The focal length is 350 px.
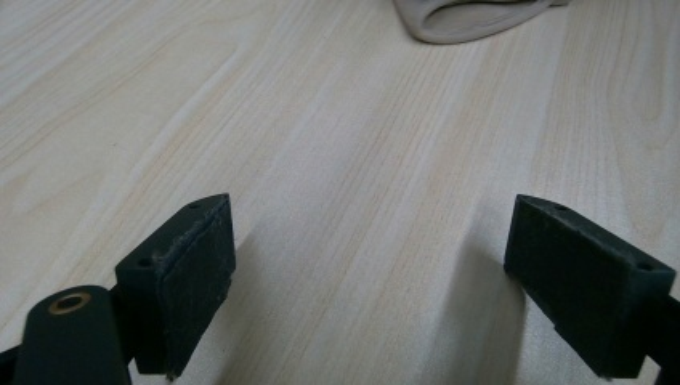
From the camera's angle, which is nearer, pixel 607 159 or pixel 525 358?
pixel 525 358

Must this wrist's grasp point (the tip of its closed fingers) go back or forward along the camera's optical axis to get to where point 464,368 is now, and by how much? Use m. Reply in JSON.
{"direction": "back", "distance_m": 0.023}

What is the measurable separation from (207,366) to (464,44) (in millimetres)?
152

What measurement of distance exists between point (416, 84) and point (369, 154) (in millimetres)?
39

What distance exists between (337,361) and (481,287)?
4.6cm

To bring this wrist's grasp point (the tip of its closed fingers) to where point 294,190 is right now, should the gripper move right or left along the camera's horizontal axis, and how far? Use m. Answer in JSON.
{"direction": "left", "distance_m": 0.025}

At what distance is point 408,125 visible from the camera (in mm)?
128

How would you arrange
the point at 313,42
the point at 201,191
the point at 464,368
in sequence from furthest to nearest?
the point at 313,42 → the point at 201,191 → the point at 464,368

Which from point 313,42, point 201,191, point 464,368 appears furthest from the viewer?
point 313,42

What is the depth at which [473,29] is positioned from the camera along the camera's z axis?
15.3cm

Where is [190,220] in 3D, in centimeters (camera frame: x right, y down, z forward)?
(-3.2, 0.6, 7.3)

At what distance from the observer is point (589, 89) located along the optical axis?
5.38 inches

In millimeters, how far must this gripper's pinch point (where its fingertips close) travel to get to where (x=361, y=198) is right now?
6

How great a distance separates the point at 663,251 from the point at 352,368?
10.1cm

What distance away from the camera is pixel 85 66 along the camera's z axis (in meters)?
0.142

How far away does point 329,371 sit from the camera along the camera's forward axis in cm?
9.1

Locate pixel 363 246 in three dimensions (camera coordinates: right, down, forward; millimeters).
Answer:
(7, 16, 107)

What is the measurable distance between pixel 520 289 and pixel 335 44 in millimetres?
117

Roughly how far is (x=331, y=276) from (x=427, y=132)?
6.3cm

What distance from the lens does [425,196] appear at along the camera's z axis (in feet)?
0.375

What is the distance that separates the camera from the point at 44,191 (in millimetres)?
115

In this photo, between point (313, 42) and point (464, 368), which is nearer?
point (464, 368)

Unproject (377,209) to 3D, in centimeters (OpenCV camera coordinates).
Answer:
(1.2, 0.5, 11.2)

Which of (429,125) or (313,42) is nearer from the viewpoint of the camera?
(429,125)

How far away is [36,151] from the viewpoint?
0.122m

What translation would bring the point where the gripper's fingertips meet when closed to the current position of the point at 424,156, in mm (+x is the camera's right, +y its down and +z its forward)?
(20, -20, 8)

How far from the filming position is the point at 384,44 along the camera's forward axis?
14.9 cm
